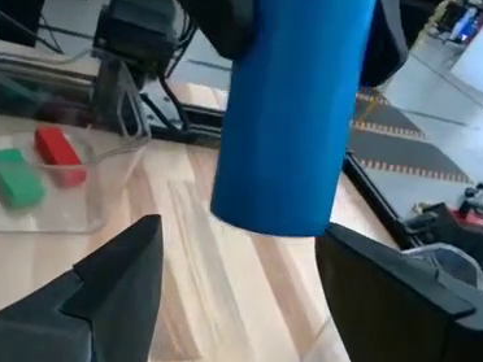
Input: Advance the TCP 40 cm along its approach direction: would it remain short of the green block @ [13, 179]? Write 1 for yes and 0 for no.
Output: 0
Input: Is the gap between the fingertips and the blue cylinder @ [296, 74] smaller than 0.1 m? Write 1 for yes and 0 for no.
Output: 1
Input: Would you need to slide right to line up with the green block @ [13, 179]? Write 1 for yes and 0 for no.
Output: 0
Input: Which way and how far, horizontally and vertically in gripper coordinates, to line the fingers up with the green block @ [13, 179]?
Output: 15.7 cm to the left, 6.6 cm down
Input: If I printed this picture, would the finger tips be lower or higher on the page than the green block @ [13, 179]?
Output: lower
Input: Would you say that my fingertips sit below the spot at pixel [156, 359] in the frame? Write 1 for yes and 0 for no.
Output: 0
